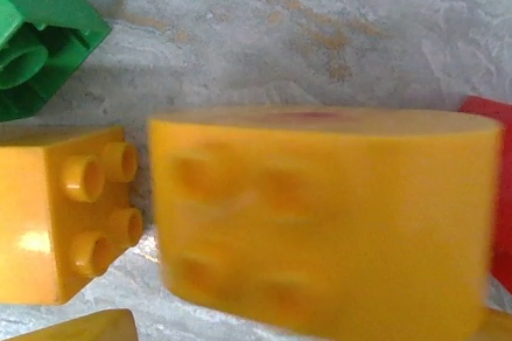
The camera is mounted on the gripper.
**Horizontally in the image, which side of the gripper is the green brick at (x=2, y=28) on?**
left

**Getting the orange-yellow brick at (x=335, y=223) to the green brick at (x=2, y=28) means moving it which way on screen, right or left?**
left

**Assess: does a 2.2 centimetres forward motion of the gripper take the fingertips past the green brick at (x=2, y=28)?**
yes

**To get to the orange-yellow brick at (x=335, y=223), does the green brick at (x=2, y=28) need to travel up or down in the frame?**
down

